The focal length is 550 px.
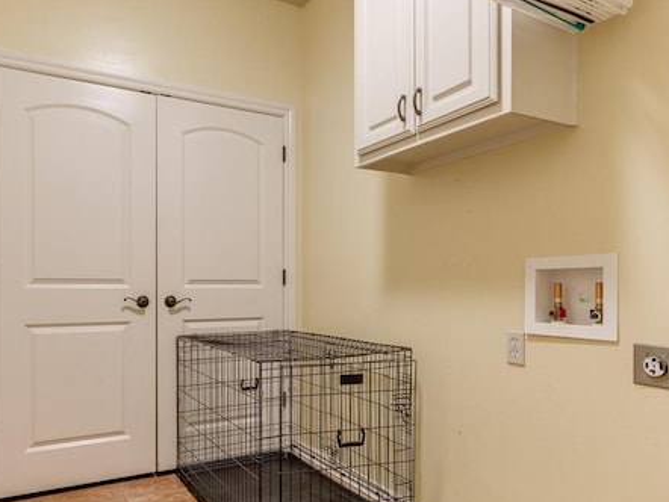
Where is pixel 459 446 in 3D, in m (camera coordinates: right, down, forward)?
(0.49, 0.78, 2.18)

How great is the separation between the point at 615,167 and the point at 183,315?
2.16 m

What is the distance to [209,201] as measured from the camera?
3.05 m

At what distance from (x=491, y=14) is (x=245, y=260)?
1.91 metres

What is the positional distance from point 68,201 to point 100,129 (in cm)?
41

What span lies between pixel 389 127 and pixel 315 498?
171cm

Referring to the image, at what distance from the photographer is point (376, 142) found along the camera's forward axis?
7.08 ft

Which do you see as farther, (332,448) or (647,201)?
(332,448)

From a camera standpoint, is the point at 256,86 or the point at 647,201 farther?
the point at 256,86

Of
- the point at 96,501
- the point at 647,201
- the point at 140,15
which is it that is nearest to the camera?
the point at 647,201

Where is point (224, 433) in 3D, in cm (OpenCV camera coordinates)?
(-62, 102, 298)

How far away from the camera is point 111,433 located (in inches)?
106

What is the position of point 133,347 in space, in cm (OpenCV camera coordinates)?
(-106, 51, 278)

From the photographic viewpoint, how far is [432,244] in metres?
2.35

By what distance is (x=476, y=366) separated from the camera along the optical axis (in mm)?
2113

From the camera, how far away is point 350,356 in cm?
227

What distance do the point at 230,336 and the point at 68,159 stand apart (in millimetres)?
1229

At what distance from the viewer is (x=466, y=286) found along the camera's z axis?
217cm

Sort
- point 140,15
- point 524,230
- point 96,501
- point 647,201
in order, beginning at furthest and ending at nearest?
point 140,15 > point 96,501 > point 524,230 > point 647,201

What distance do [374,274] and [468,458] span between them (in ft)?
3.15

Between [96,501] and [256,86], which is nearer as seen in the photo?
[96,501]

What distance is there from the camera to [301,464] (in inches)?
117

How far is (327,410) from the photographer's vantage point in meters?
2.91
